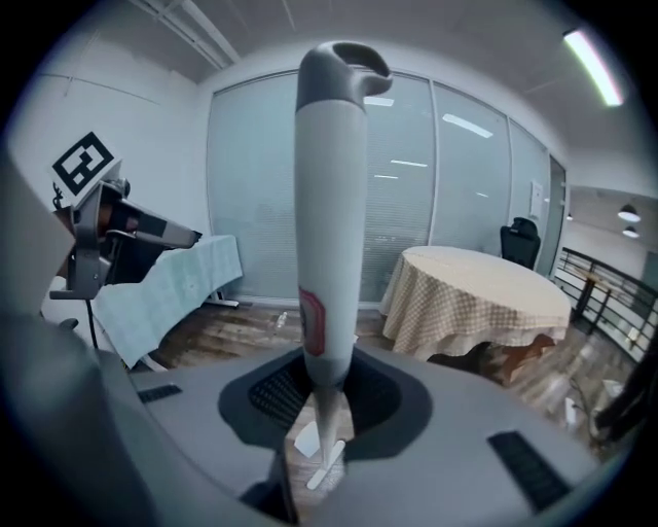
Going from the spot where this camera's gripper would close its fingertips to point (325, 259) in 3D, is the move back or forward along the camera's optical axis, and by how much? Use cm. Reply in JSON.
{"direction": "back", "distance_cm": 5.2}

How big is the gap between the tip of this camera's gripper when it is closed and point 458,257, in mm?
1077

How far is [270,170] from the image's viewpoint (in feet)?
3.84

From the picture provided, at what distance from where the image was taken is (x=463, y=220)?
3.931 feet

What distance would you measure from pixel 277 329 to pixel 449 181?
2020 millimetres

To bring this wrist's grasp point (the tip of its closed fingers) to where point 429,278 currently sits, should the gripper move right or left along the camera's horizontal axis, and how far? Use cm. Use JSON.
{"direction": "right", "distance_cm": 39.6}

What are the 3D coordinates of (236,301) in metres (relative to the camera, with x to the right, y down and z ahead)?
(-1.074, 0.399, 1.599)

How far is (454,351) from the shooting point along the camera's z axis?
42.7 centimetres

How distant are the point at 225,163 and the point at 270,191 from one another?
57.5 centimetres

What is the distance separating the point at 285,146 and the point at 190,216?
1.22m

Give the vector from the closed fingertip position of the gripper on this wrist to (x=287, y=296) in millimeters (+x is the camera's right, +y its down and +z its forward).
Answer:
(-453, 272, 1486)

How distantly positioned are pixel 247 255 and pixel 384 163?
1514 millimetres

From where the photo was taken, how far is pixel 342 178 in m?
0.05

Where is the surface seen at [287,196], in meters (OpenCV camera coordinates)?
(-0.375, -0.604, 1.244)

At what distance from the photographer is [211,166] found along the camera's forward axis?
114.5 centimetres

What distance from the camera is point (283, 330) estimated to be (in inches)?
48.76

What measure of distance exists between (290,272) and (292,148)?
1.12 meters

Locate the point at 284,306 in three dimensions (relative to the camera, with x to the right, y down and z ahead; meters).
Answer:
(-0.492, 0.423, 1.575)

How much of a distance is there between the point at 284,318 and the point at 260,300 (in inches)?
16.95

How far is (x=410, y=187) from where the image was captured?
3.775 ft

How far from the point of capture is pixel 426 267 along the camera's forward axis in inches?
25.26

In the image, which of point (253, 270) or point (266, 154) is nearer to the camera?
point (266, 154)

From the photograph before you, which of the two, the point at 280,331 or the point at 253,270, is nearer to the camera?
the point at 280,331

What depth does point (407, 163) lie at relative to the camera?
108.0 centimetres

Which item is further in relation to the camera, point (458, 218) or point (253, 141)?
point (458, 218)
